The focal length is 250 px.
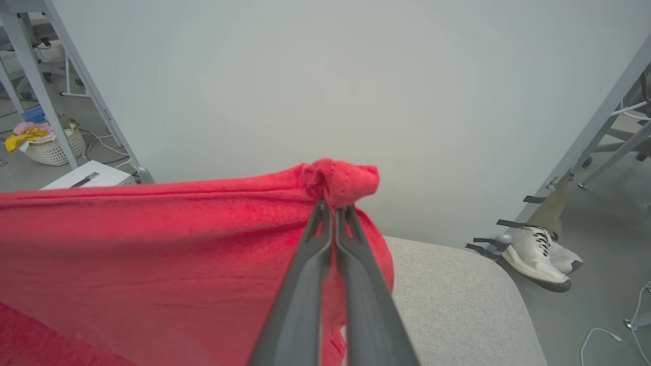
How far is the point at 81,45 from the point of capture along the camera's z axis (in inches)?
23.06

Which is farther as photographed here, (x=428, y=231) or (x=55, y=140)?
(x=55, y=140)

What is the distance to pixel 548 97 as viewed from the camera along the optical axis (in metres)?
0.428

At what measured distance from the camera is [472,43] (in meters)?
0.407

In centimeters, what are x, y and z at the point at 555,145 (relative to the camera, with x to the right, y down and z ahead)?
(45.7, -7.2, 47.7)

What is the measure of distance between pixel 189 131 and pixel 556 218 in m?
1.099

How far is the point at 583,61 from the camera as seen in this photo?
1.249ft

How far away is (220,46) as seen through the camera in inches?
20.06

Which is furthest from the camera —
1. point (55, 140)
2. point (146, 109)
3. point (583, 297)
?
point (55, 140)

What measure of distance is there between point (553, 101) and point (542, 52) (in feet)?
0.315

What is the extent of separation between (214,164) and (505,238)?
849 millimetres

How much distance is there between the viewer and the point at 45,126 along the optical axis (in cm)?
118.5

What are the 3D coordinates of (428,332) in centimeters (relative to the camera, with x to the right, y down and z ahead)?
(15.3, 22.2, 36.0)

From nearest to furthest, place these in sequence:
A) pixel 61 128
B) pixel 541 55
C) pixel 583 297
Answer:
pixel 541 55 → pixel 583 297 → pixel 61 128

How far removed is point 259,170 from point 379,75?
1.353 feet

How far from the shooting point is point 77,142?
1302 millimetres

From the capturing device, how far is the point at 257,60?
0.512 metres

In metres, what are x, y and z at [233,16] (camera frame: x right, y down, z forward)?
(-0.174, -0.316, 0.468)

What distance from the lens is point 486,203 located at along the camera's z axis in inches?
23.84

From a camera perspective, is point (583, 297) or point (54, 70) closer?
point (583, 297)

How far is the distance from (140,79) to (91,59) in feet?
0.467

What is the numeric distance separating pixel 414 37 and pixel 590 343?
38.72 inches

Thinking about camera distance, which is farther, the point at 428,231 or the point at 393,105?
the point at 428,231
